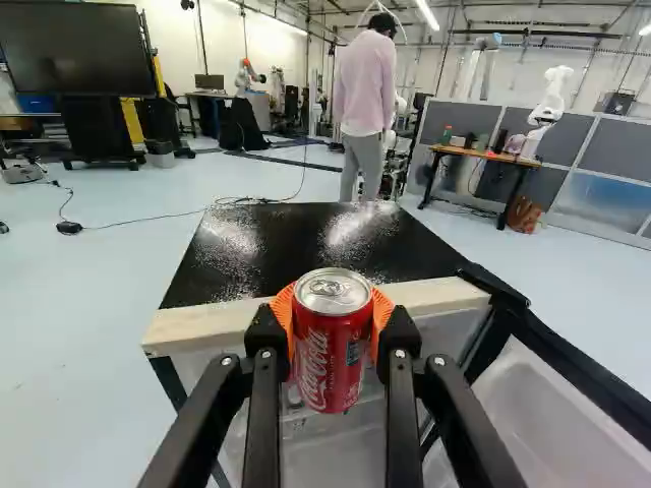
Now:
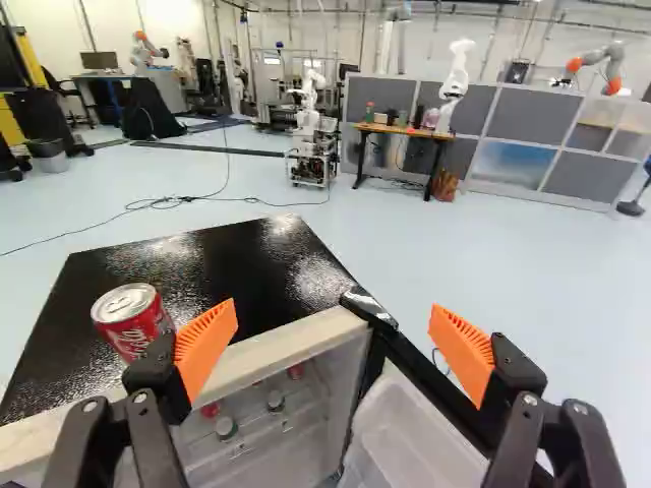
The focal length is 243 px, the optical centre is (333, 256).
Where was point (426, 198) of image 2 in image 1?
[500, 227]
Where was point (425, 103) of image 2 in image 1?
[509, 129]
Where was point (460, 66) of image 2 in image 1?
[555, 92]
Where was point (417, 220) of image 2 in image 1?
[488, 247]
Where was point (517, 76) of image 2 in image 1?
[619, 108]
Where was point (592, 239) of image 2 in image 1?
out of view
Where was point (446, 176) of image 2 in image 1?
[526, 205]
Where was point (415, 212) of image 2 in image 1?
[487, 239]
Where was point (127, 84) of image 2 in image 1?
[228, 103]
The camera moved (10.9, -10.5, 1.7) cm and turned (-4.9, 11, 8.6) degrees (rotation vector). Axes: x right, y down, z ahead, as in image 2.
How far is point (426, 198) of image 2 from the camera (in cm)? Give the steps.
Same point in image 1: (500, 227)
Lens distortion: small
Corrected for the turn = (500, 227) rotated by (4.9, -11, -8.6) degrees = (434, 190)
Shift in x = 434 - 426 = 8 px, too small to triangulate
Estimated depth ≈ 292.1 cm
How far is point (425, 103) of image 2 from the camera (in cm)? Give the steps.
Same point in image 1: (509, 129)
Lens distortion: small
Corrected for the turn = (509, 129) rotated by (4.9, -11, -8.6) degrees = (432, 96)
Shift in x = 432 - 425 = 7 px, too small to triangulate
Estimated depth ≈ 282.8 cm
